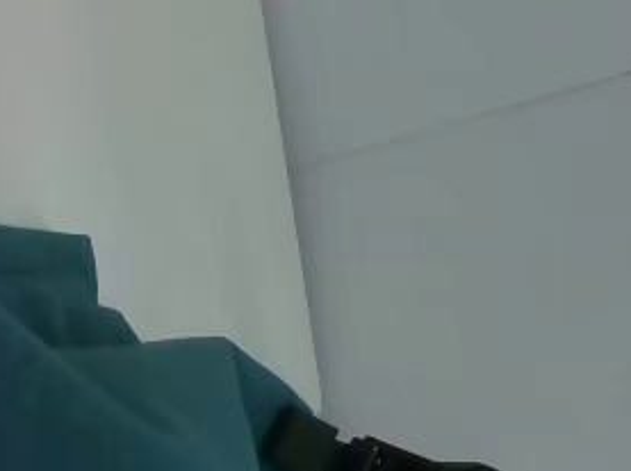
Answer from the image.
Give me the depth of the spot at x=219, y=199.
75.7 cm
I need to know: is the spot at x=468, y=246 over 70 cm from the camera? True or false?
true
Which is at less depth: the spot at x=83, y=162 or the spot at x=422, y=48?
the spot at x=83, y=162
Looking at this photo, is the spot at x=23, y=369 or the spot at x=465, y=419 farther from where the picture was taken?
the spot at x=465, y=419
What is the true 3D distance from the spot at x=23, y=369 to the spot at x=422, y=48?
74.3 cm
Report the depth value at the spot at x=513, y=62.
95.5 cm
How far apart are the spot at x=468, y=246 and the spot at x=219, y=199 in real space, point to point?
22.3 cm
